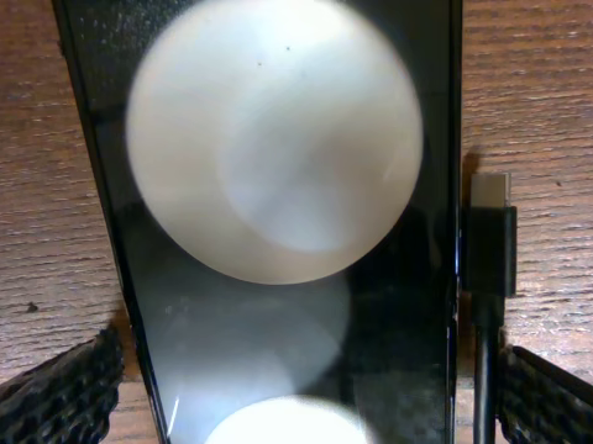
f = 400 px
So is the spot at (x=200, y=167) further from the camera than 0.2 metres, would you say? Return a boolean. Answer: False
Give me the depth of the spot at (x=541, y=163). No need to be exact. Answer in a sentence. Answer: The distance from the camera to the spot at (x=541, y=163) is 0.09 metres.
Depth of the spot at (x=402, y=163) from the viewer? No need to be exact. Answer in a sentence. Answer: Looking through the camera, the spot at (x=402, y=163) is about 0.08 metres away.
